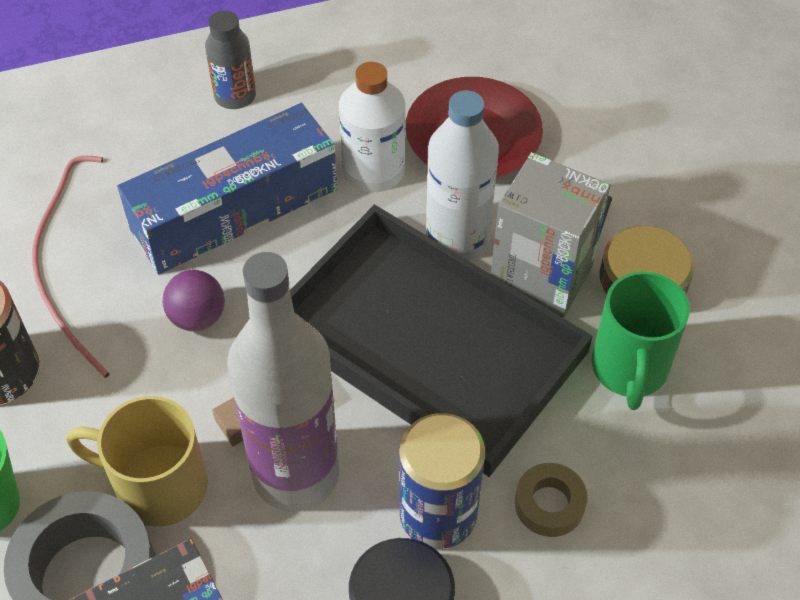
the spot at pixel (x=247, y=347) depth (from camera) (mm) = 894
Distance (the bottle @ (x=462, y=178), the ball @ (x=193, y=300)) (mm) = 264
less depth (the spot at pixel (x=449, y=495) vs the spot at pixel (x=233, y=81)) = spot at pixel (x=449, y=495)
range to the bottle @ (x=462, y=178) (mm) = 1106
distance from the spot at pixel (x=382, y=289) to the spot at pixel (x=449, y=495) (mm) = 287
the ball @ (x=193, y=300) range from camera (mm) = 1122
